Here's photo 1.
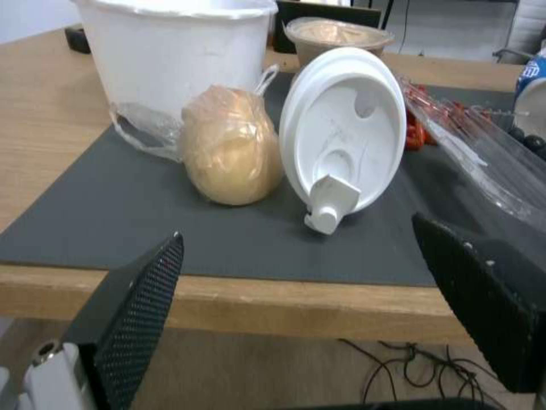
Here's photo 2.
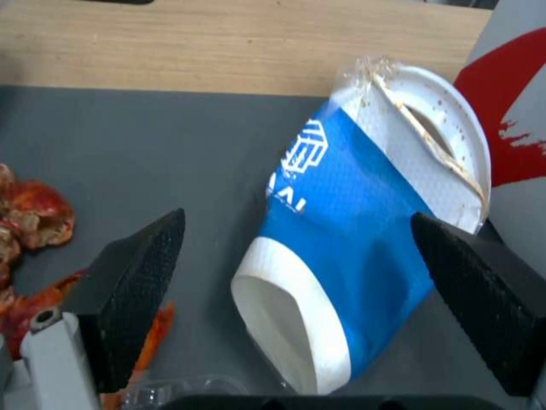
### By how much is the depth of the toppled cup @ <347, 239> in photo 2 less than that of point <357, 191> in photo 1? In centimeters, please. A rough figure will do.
5 cm.

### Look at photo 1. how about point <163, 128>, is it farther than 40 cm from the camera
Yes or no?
No.

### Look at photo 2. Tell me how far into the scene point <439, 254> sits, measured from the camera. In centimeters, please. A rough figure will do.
10 cm.

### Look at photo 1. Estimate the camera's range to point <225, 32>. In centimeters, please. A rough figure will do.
27 cm.

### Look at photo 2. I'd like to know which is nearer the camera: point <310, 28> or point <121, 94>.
Point <121, 94>.

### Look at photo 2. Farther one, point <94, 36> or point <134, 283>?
Point <94, 36>.

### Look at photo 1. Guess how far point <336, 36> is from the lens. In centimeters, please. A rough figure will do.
47 cm.

